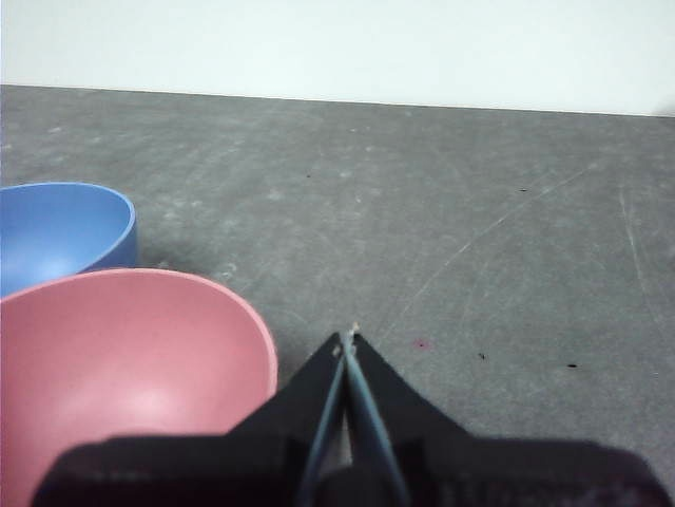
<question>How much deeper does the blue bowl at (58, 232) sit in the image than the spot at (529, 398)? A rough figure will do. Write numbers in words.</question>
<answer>seven centimetres</answer>
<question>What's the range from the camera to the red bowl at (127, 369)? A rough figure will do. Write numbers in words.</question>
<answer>twenty-five centimetres</answer>
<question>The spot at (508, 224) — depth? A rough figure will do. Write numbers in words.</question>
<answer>forty-four centimetres</answer>
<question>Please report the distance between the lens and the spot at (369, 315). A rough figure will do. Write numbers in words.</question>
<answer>thirty-three centimetres</answer>
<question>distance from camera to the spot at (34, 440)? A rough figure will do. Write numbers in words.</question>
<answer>twenty-two centimetres</answer>
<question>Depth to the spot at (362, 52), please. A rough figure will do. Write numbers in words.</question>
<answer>seventy-four centimetres</answer>
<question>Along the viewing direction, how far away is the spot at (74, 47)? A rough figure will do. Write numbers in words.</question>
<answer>seventy-nine centimetres</answer>
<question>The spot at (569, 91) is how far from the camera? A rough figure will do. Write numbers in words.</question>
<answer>seventy-three centimetres</answer>
